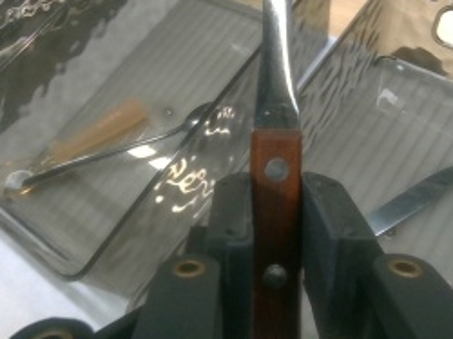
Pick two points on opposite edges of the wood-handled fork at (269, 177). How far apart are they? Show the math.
Real size ~ 1.1 cm
Edges: (250, 177), (301, 177)
Size in pixels = 301 - 250 = 51 px
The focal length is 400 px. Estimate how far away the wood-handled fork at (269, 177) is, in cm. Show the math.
Depth = focal length * real size / size in pixels = 400 * 1.1 / 51 = 8.6 cm
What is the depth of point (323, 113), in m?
0.266
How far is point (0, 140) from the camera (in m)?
0.285
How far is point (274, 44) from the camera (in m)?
0.088
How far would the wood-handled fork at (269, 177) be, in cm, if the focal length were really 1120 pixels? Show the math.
Depth = focal length * real size / size in pixels = 1120 * 1.1 / 51 = 24.2 cm
